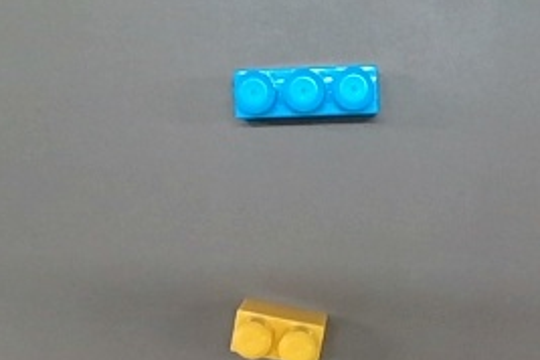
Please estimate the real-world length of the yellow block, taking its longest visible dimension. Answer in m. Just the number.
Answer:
0.061
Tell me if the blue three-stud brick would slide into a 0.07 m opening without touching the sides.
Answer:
Yes.
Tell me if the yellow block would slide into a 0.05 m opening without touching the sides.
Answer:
Yes.
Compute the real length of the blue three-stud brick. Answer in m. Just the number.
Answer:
0.090
